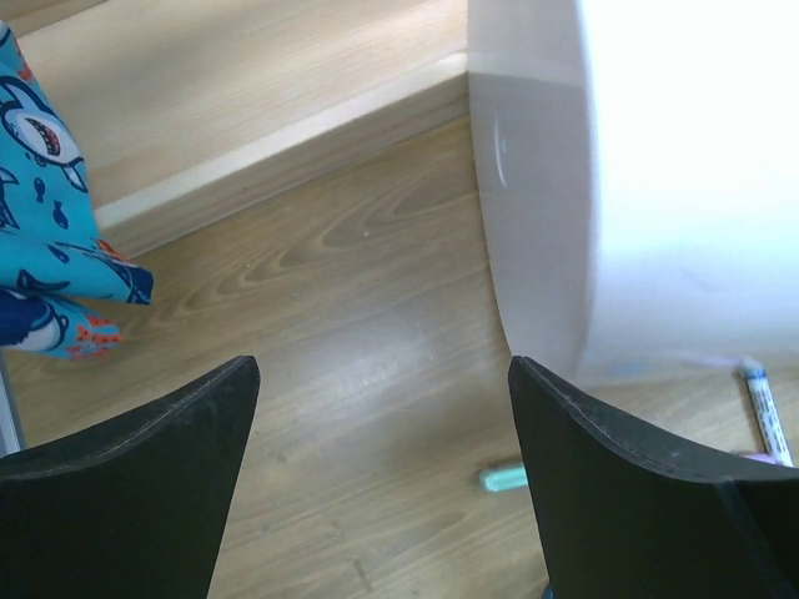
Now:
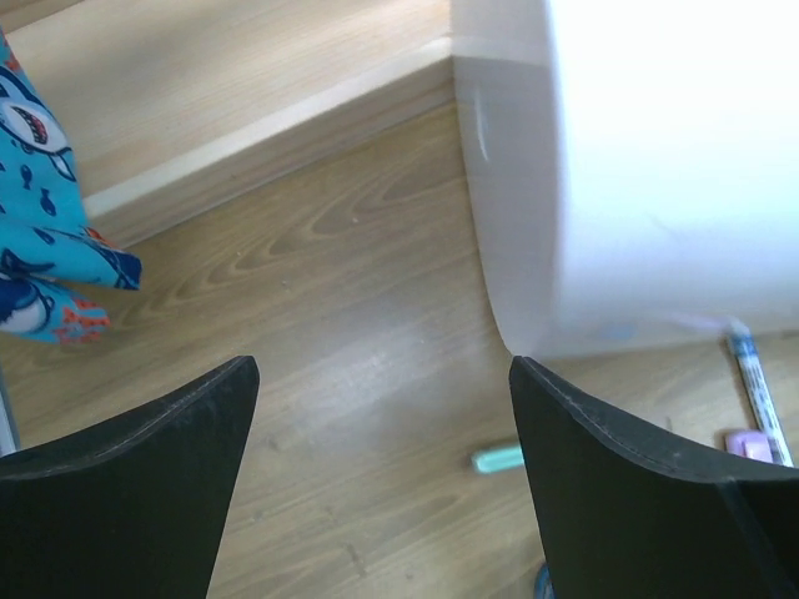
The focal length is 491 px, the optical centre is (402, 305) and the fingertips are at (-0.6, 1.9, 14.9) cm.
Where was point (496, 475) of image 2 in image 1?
[503, 494]
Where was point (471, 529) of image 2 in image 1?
[477, 546]
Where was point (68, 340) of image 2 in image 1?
[80, 356]
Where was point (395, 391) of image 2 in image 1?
[403, 406]
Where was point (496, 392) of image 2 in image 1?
[504, 409]
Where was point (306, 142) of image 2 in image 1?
[319, 155]
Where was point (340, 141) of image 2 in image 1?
[353, 154]
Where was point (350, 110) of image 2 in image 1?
[365, 124]
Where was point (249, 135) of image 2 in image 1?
[262, 148]
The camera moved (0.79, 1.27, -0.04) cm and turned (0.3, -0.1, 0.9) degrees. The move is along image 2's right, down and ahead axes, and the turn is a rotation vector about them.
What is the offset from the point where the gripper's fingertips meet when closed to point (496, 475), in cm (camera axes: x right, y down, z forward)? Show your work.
Match in image 1: (503, 494)
Lens distortion: small
With the camera's turn undone = (503, 494) rotated by (-0.3, 0.1, -0.9) degrees = (507, 495)
Parallax in y = 495 - 475 = 20 px
Pixels from centre = 495 - 305 = 190 px
Depth = (focal length · move down - pixels from centre · move ahead) / parallax = (491 · 1.27 - 190 · (-0.04)) / 20 = (623.57 - (-7.6)) / 20 = 631.17 / 20 = 31.6 cm
Right of the camera = (x - centre x) · depth / focal length = (496 - 402) · 31.6 / 491 = 6.0 cm
Down from the camera = (y - centre y) · depth / focal length = (475 - 305) · 31.6 / 491 = 10.9 cm
Offset = (right, down, depth) - fingertips = (6.0, 10.9, 31.6) - (-0.6, 1.9, 14.9) = (6.6, 9.0, 16.7) cm
Would closing now pinch that exact spot? no
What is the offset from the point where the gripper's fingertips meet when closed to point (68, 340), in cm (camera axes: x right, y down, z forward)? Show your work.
Match in image 1: (80, 356)
Lens distortion: small
With the camera's turn undone = (80, 356) rotated by (-0.3, 0.1, -0.9) degrees = (82, 364)
Parallax in y = 364 - 340 = 24 px
Pixels from centre = 364 - 305 = 59 px
Depth = (focal length · move down - pixels from centre · move ahead) / parallax = (491 · 1.27 - 59 · (-0.04)) / 24 = (623.57 - (-2.36)) / 24 = 625.93 / 24 = 26.1 cm
Right of the camera ≈ -18.1 cm
Down from the camera ≈ 1.9 cm
Offset = (right, down, depth) - fingertips = (-18.1, 1.9, 26.1) - (-0.6, 1.9, 14.9) = (-17.5, 0.0, 11.2) cm
Would closing now pinch that exact spot? no
